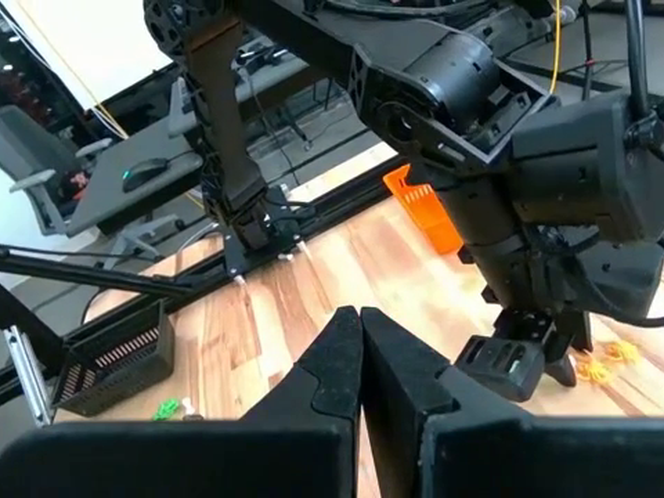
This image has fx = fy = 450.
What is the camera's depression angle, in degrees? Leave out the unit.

34

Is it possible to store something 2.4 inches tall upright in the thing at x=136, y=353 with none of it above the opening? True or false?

False

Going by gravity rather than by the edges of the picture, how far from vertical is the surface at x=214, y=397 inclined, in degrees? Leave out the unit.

90

